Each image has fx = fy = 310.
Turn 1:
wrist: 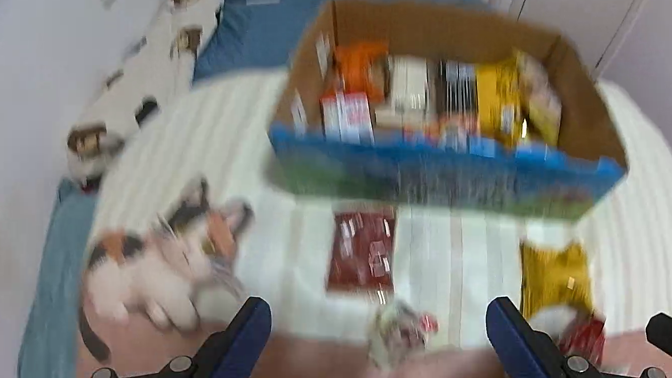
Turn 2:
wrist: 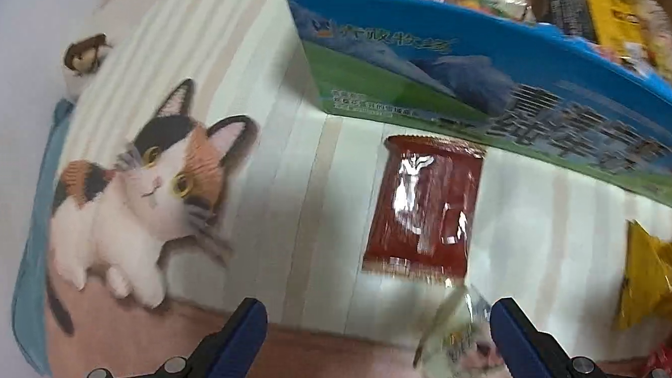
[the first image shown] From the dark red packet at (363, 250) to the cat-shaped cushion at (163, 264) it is 22 cm.
